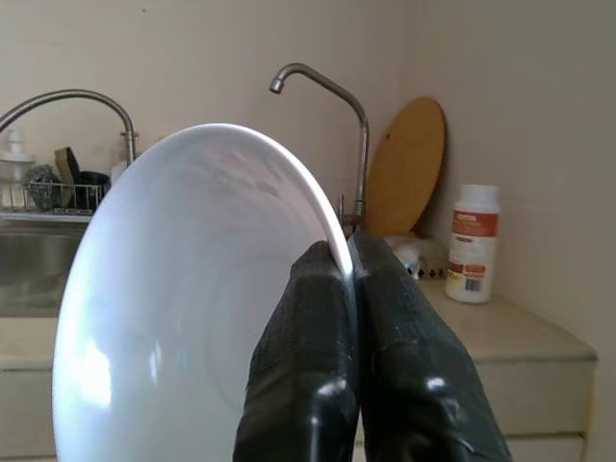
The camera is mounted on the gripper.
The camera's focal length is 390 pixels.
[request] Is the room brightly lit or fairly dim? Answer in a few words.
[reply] Fairly dim
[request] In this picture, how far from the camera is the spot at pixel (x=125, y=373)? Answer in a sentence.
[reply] The spot at pixel (x=125, y=373) sits about 15.7 cm away.
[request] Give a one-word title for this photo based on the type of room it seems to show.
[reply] Kitchen
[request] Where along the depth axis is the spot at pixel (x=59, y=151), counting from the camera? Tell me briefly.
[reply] About 75.9 cm.
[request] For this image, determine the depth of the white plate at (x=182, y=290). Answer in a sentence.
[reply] The camera is 16.2 cm from the white plate at (x=182, y=290).
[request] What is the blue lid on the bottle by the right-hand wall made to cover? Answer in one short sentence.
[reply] The lid on that bottle is white, not blue, and it covers the bottle's top.
